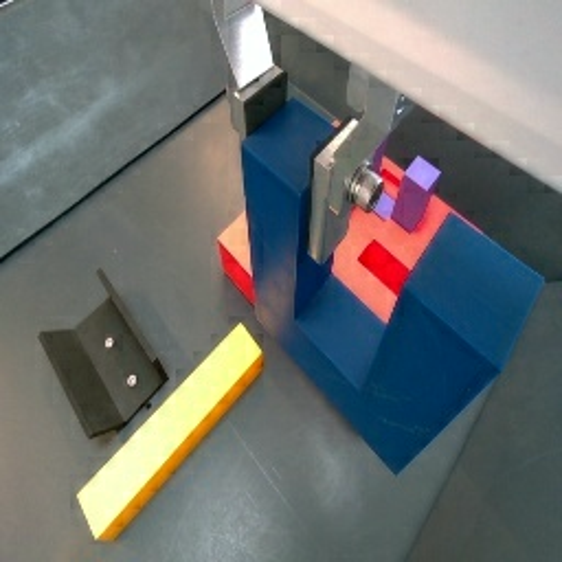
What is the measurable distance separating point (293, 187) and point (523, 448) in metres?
0.33

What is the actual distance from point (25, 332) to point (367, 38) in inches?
19.53

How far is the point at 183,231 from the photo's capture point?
490mm

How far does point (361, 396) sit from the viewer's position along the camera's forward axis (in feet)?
0.54

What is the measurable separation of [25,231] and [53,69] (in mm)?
180

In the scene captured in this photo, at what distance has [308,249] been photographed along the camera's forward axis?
0.493 feet

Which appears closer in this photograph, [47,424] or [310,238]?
[310,238]

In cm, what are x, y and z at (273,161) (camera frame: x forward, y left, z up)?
(13.2, 0.1, 3.5)

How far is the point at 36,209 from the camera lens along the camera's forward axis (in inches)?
19.19

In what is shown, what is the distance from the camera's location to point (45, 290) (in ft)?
1.49

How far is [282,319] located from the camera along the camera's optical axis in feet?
0.63

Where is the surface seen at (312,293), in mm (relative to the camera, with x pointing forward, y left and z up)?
(183, -20, -5)

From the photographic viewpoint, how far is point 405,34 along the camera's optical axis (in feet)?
0.21

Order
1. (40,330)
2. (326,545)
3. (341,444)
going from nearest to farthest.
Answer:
1. (326,545)
2. (341,444)
3. (40,330)

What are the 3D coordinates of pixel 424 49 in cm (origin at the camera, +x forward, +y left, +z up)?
(6.3, -2.8, 3.2)

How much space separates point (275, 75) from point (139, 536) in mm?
345

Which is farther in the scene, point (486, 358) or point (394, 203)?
point (394, 203)

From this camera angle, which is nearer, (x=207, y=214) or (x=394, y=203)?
(x=394, y=203)

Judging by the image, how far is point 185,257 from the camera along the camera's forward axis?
0.47 meters

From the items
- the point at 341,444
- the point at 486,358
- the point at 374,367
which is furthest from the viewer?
the point at 341,444

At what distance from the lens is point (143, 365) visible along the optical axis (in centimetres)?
40.2

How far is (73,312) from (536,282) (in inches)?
18.80

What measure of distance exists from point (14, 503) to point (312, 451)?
30.9 centimetres
